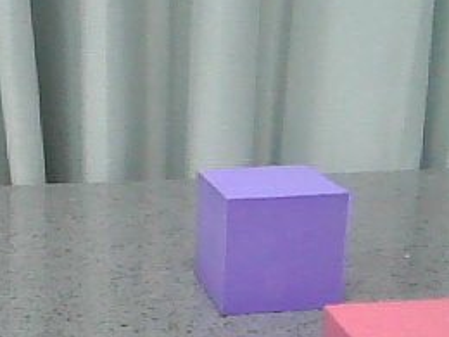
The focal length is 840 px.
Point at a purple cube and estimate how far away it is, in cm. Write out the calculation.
Position in the image: (271, 222)
Opposite edges: (197, 240), (344, 240)
Apparent size = 344 - 197 = 147 px
Real size ≈ 7.6 cm
Distance from the camera = focal length * real size / apparent size = 840 * 7.6 / 147 = 43.4 cm
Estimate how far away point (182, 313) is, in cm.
41.6
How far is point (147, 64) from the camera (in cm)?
66.8
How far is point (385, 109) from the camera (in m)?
0.68
